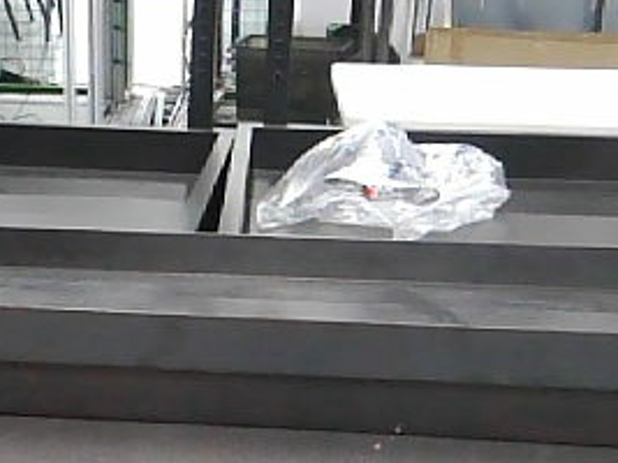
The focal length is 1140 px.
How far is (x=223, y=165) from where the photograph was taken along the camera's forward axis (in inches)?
62.22

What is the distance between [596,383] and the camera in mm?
771

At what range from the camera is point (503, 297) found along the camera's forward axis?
1.054 metres

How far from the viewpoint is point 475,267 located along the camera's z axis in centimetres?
108.5

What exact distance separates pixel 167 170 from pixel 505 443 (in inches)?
41.95

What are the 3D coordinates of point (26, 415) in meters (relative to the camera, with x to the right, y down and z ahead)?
(-0.193, 0.126, 0.765)

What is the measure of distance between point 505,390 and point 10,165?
1206mm

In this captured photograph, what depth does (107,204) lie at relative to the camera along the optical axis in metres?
1.569

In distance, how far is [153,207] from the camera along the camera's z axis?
155.0 cm

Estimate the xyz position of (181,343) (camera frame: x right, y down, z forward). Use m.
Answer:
(-0.084, 0.074, 0.752)

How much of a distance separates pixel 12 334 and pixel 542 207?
1054 millimetres

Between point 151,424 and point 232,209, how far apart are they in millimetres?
657

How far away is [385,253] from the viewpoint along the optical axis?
3.551ft

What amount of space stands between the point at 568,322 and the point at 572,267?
0.097 meters

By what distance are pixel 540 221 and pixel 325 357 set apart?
33.79 inches

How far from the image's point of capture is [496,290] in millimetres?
1074

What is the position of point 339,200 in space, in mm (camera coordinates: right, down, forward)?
(37, -39, 1475)

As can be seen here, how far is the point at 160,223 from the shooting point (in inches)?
57.69
